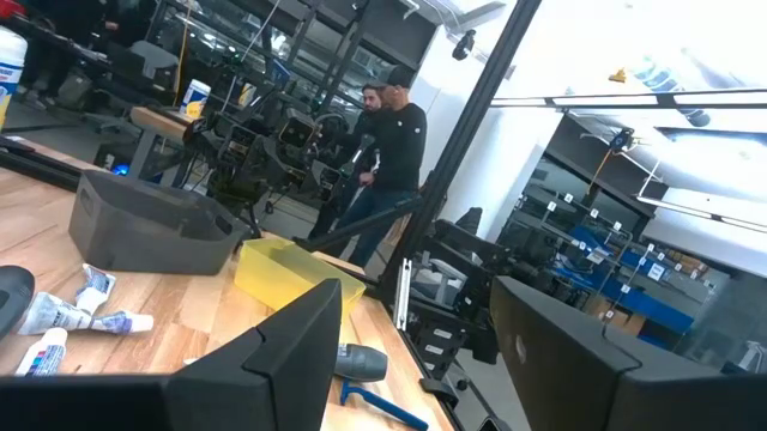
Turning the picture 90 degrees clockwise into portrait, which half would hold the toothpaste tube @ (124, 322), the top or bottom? top
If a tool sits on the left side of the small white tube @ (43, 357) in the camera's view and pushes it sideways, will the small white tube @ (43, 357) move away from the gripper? no
